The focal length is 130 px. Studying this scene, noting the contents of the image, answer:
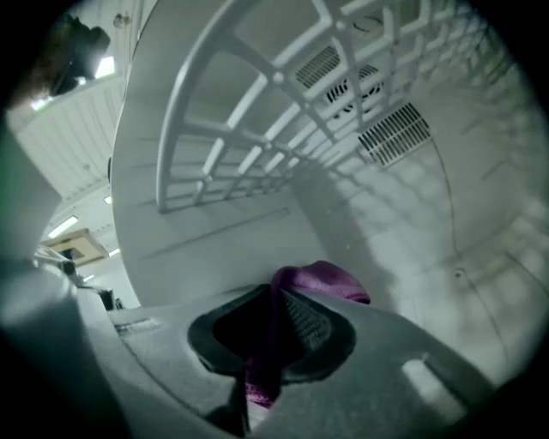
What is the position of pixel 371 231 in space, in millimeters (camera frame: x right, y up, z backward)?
(130, -14, -152)

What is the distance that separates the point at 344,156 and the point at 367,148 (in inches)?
1.21

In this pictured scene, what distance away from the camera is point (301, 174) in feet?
0.616

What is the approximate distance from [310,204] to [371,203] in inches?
3.37

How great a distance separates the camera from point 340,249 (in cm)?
18.4

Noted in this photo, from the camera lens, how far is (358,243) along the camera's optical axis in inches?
6.51

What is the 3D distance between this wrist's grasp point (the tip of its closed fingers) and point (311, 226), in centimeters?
12.0

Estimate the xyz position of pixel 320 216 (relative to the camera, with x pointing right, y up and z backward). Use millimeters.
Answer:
(68, 6, -190)

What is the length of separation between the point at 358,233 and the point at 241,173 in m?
0.167

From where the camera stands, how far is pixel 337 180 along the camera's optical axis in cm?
16.2

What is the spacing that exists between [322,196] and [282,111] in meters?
0.150

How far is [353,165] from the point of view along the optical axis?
0.144 m

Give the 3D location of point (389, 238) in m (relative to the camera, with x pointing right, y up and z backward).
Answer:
(0.152, -0.024, -0.138)

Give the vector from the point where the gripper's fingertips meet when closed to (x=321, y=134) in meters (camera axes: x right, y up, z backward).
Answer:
(0.068, 0.167, -0.040)

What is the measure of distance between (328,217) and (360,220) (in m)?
0.046

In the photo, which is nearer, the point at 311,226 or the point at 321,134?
the point at 321,134

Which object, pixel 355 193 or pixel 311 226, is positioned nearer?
pixel 355 193

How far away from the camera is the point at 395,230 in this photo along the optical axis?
0.434ft

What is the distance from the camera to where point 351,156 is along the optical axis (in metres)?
0.142

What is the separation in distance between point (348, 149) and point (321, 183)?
0.059 m

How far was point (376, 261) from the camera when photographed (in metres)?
0.155

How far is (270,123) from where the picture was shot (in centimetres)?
18.7
